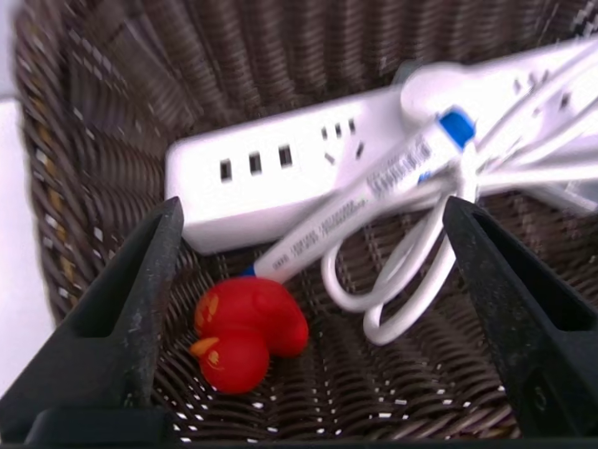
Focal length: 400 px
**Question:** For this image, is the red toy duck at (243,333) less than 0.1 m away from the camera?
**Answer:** No

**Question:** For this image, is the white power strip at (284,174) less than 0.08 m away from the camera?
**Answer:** No

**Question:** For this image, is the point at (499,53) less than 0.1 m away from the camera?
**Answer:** No

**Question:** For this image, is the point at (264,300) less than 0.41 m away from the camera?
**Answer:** Yes

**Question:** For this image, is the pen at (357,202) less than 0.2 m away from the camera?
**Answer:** Yes

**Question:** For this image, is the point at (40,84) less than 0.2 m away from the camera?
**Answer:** Yes

